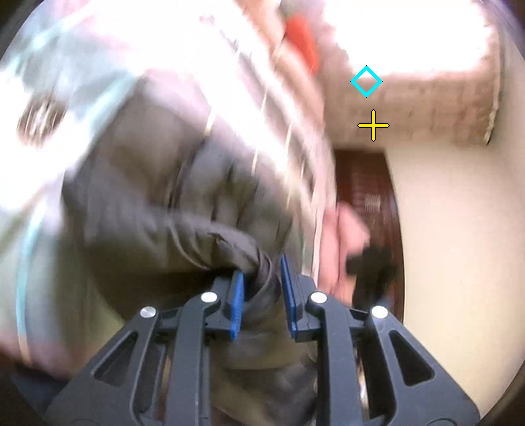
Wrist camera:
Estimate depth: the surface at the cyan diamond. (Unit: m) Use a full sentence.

From the lens, the surface at the cyan diamond is about 1.14 m away.

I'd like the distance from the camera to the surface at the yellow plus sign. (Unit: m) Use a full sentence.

The estimated depth of the surface at the yellow plus sign from the camera is 1.46 m.

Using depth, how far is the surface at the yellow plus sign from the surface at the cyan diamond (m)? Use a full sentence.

Measured point to point, the surface at the yellow plus sign and the surface at the cyan diamond are 0.44 m apart.

